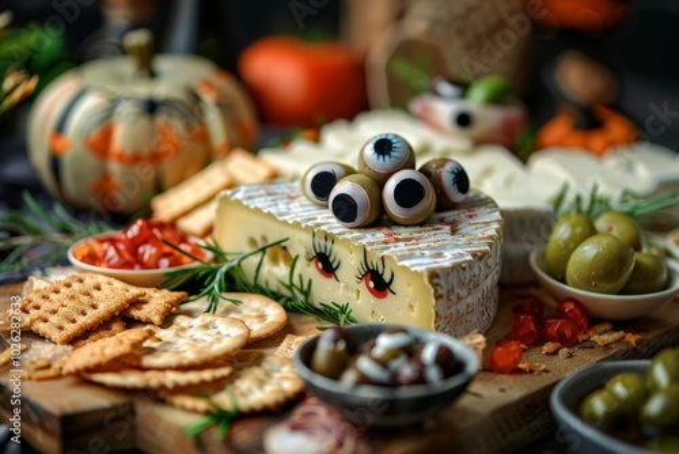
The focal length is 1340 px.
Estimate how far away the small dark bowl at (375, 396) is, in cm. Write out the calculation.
Edges: (293, 359), (479, 368)
Actual size ≈ 6.6 cm
Apparent size = sqrt((479 - 293)^2 + (368 - 359)^2) = 186 px
Distance from the camera = focal length * actual size / apparent size = 1340 * 6.6 / 186 = 47.5 cm
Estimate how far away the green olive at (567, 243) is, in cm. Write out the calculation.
Edges: (586, 215), (547, 272)
Actual size ≈ 3.1 cm
Apparent size = sqrt((586 - 547)^2 + (272 - 215)^2) = 69 px
Distance from the camera = focal length * actual size / apparent size = 1340 * 3.1 / 69 = 60.2 cm
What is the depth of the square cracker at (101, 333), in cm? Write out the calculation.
Edges: (72, 346), (123, 320)
Actual size ≈ 2.4 cm
Apparent size = sqrt((123 - 72)^2 + (346 - 320)^2) = 57 px
Distance from the camera = focal length * actual size / apparent size = 1340 * 2.4 / 57 = 56.4 cm
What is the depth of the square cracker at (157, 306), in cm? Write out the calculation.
Edges: (120, 314), (187, 293)
Actual size ≈ 3.0 cm
Apparent size = sqrt((187 - 120)^2 + (314 - 293)^2) = 70 px
Distance from the camera = focal length * actual size / apparent size = 1340 * 3.0 / 70 = 57.4 cm
